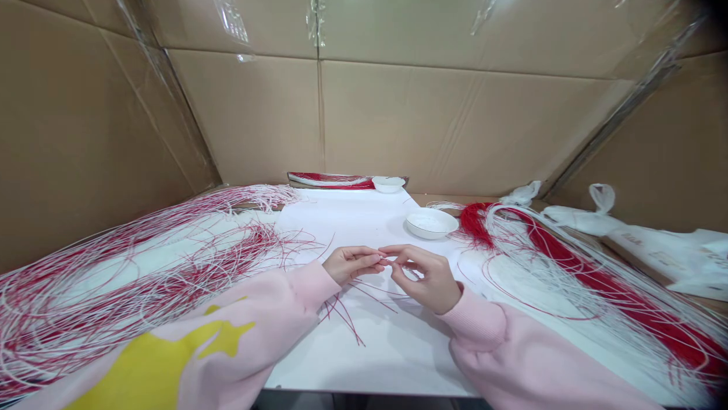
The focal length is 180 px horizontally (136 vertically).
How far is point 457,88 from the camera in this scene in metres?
0.46

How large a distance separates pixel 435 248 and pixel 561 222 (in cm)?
41.4

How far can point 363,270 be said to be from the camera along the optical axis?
0.27 m

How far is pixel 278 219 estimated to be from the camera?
1.490 feet

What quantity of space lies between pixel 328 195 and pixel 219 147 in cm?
38.6

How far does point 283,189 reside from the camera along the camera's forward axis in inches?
21.44

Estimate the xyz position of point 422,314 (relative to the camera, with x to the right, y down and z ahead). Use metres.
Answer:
(0.081, 0.204, 0.262)

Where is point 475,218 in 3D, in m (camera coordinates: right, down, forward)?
(0.302, 0.049, 0.510)

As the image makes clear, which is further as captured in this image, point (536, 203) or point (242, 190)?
point (536, 203)

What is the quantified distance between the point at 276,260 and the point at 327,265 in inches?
5.25

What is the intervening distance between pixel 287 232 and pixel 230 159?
16.19 inches

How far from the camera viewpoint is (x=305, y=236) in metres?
0.40

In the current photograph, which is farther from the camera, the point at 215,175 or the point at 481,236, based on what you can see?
the point at 215,175

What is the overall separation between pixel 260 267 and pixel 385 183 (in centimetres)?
48.4

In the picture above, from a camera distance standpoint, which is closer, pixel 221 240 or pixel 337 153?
pixel 221 240

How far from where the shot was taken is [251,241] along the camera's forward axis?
0.36 metres

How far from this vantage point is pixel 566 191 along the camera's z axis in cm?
63.2

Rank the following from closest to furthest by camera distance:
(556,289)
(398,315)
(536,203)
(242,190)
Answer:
(398,315) → (556,289) → (242,190) → (536,203)

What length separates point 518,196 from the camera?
2.099ft

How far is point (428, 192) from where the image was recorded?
680 mm

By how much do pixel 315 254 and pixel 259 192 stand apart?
314 mm

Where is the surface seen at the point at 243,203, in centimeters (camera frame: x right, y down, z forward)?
(-33.0, -0.5, 48.9)

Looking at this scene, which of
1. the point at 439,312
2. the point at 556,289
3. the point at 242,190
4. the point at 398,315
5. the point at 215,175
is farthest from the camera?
the point at 215,175
